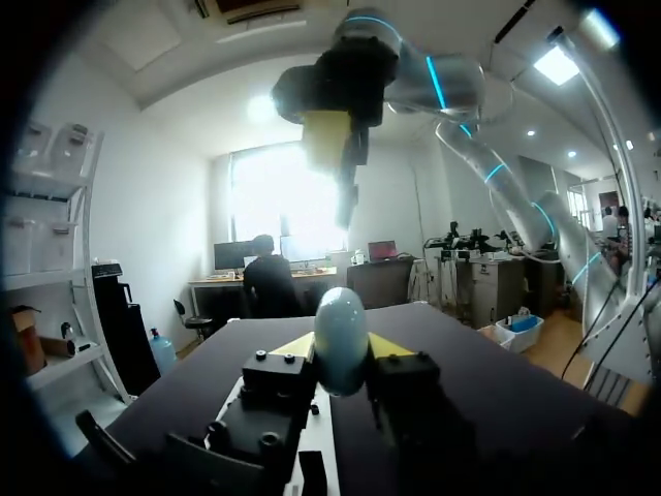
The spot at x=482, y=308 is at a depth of 152 cm.
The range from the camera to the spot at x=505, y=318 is 132 cm.
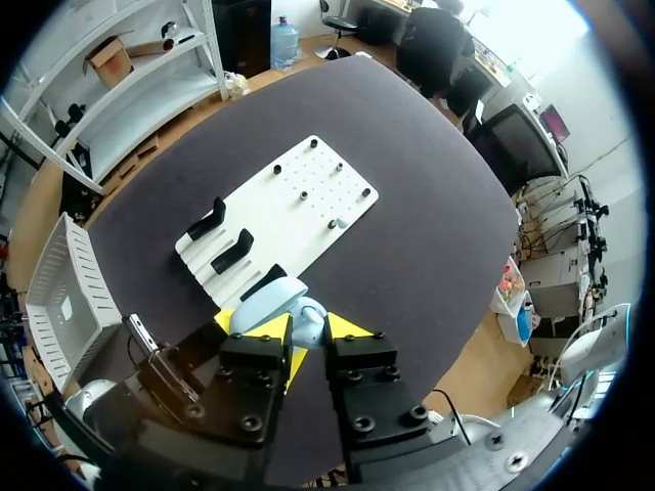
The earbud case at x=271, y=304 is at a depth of 10 cm.
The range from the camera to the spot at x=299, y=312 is 11 cm.
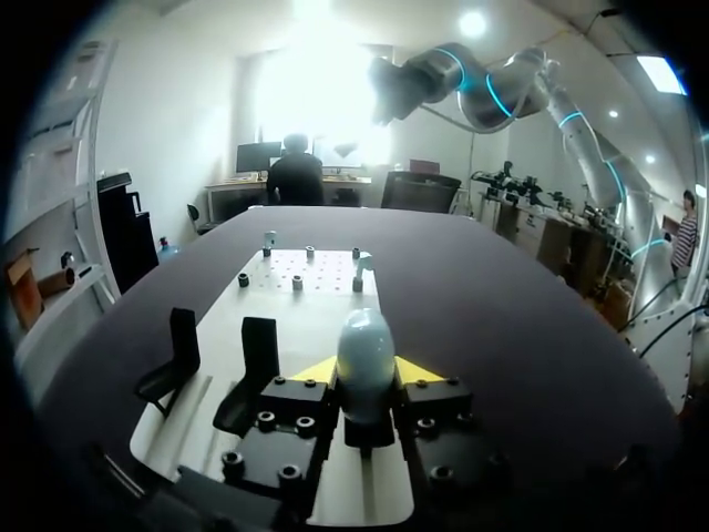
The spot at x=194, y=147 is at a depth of 158 cm.
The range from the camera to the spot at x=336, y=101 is 214 cm.
